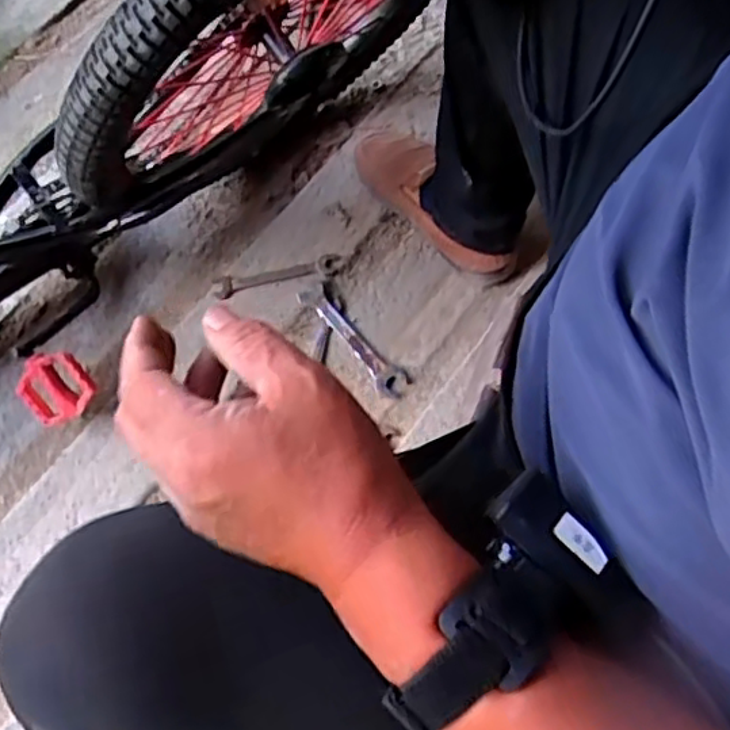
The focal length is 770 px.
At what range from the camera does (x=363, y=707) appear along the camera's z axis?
379mm

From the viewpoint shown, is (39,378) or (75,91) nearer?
(75,91)

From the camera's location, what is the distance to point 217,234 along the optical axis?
98.1cm

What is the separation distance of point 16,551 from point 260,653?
54.7 cm

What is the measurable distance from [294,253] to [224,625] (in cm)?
64.9

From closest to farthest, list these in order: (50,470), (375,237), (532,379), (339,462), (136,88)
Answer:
(339,462) → (532,379) → (136,88) → (50,470) → (375,237)

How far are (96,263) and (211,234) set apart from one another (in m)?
0.146

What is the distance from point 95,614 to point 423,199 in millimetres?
683

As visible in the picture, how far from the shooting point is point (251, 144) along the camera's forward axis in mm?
792

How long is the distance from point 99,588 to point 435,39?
36.48 inches

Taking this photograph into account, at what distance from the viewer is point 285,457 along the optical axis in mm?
291

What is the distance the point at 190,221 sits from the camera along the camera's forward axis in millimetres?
987

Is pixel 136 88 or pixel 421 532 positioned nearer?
pixel 421 532

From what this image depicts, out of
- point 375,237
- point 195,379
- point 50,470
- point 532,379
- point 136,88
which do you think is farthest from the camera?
point 375,237

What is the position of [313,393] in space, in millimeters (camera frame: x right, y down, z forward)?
(-20, 11, 301)

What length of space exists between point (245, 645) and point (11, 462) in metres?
0.589

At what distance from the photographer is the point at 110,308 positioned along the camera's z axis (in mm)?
923

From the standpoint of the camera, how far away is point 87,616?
0.344 meters

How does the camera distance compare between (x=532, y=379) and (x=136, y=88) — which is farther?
(x=136, y=88)

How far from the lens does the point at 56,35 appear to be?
1103 mm

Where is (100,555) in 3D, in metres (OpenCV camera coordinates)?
(-0.123, 0.089, 0.358)

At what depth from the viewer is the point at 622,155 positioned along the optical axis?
515 mm

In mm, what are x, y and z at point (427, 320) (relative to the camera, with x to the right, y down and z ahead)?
(76, -55, 936)
